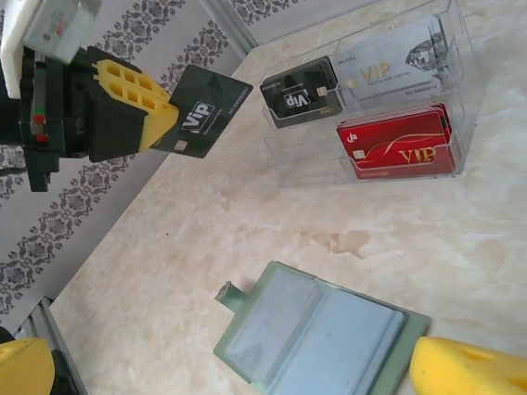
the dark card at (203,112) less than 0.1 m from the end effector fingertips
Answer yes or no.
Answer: no
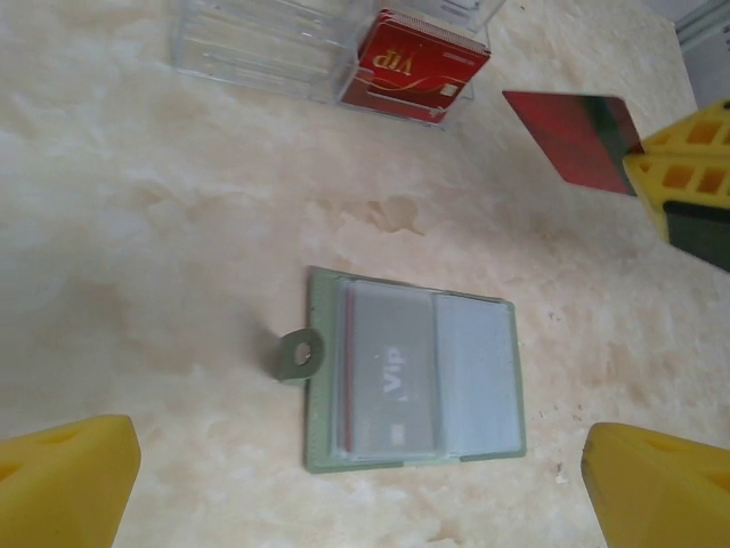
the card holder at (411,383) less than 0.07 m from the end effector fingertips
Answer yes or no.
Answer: no
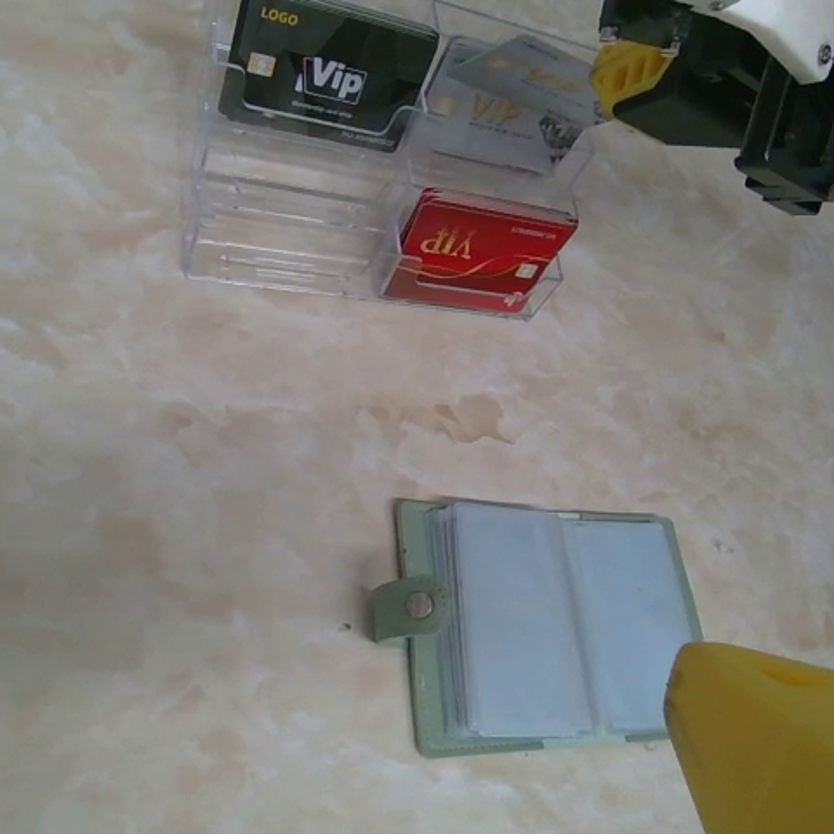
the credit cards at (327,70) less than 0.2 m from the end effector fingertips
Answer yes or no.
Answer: no
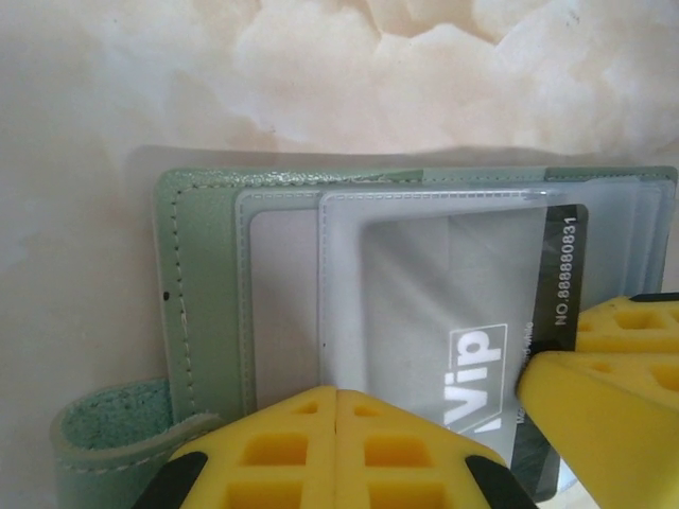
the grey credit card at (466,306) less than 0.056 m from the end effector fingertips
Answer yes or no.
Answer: yes
